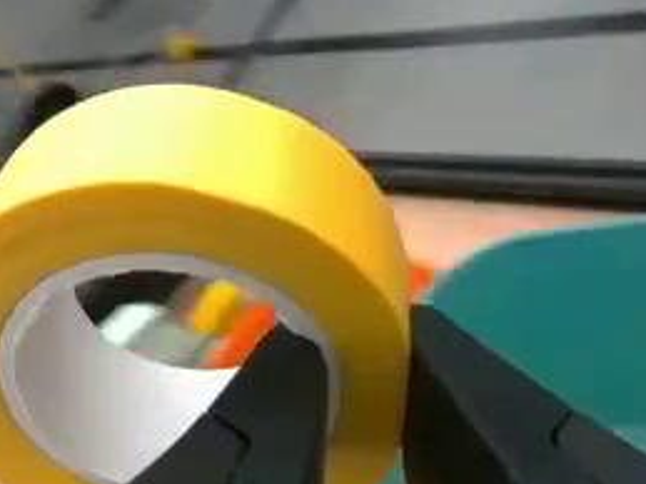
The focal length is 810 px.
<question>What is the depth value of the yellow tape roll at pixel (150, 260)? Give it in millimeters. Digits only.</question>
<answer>86</answer>
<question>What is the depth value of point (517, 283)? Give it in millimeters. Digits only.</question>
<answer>302</answer>
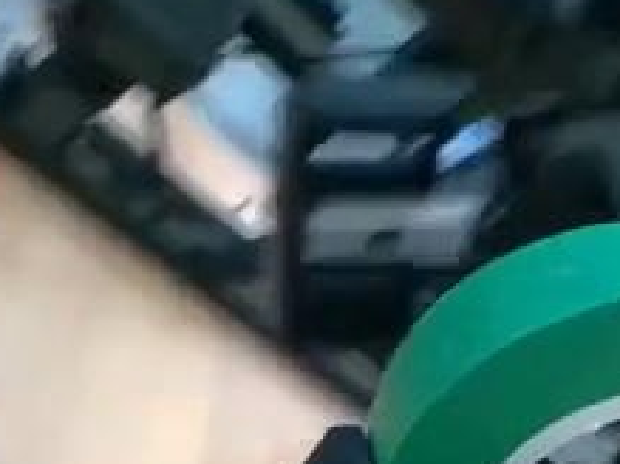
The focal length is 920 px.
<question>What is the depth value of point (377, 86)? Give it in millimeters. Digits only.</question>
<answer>166</answer>
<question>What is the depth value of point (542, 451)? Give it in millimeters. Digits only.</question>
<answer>90</answer>
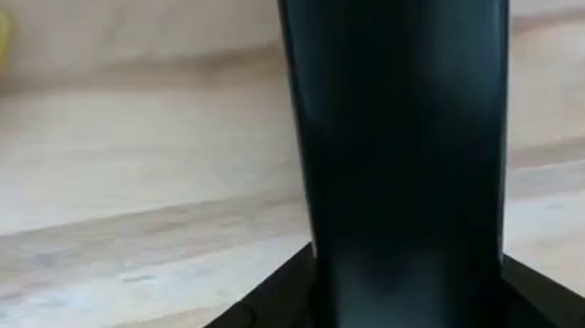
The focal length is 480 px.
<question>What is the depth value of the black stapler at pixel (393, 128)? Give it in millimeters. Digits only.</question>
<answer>69</answer>
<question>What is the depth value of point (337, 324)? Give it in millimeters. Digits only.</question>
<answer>83</answer>
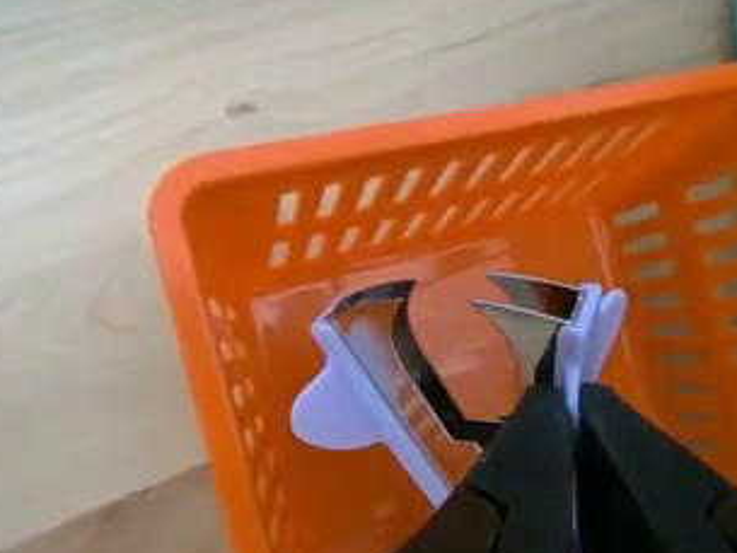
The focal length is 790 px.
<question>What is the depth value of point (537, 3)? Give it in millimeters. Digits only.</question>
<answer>195</answer>
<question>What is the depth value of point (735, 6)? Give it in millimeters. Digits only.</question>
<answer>197</answer>
